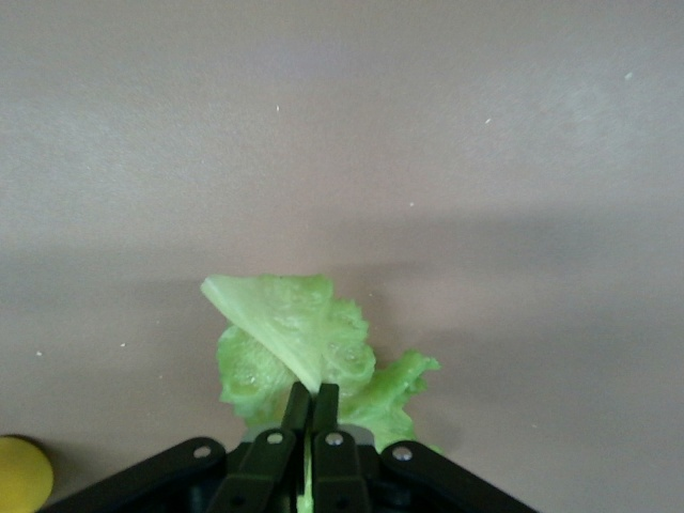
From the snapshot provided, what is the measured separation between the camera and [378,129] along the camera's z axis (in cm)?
20.1

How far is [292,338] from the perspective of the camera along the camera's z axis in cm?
16.3

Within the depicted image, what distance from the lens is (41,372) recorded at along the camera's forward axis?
21.3cm

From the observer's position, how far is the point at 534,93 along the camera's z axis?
20.1 centimetres

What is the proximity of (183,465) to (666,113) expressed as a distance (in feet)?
0.846

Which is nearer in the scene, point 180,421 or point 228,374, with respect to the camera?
point 228,374

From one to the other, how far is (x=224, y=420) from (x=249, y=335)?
0.089 m

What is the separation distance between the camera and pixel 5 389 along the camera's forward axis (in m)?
0.214

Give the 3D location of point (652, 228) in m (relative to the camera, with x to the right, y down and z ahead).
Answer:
(0.161, -0.016, 0.214)

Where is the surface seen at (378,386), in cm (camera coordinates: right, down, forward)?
(1.6, 6.0, 19.5)

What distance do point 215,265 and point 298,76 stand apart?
0.101 m

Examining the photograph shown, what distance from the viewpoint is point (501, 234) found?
0.212m

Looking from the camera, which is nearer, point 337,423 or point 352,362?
point 337,423

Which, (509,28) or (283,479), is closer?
(283,479)

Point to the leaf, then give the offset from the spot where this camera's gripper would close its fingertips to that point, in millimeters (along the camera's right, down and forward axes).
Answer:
(289,331), offset (-11, -31, 0)

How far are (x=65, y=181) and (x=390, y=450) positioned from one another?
0.193 m

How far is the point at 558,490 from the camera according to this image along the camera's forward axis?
0.777 feet

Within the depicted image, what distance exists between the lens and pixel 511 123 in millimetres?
203
